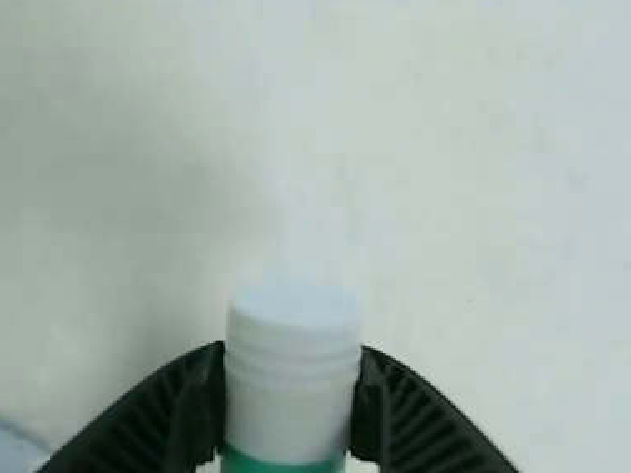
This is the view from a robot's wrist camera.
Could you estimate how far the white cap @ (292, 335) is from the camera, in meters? 0.120m
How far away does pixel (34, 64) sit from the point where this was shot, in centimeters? 16.8cm
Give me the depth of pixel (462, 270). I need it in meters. 0.184m
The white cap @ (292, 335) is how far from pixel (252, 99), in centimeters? 7.2cm
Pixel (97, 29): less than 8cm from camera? no
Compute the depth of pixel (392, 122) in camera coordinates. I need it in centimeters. 17.6cm
